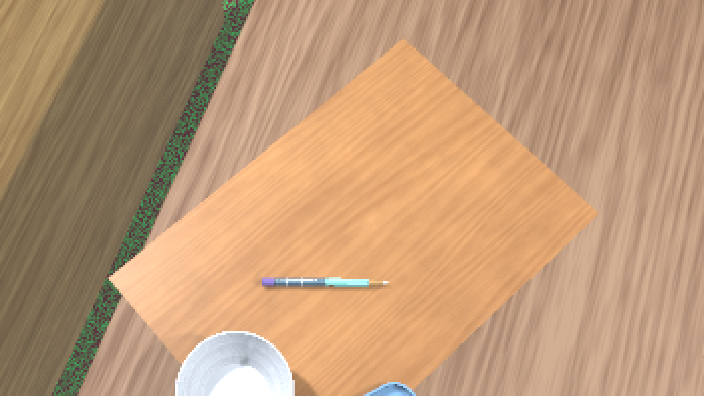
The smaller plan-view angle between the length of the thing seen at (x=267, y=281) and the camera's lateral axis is 1 degree.
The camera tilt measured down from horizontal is 67 degrees.
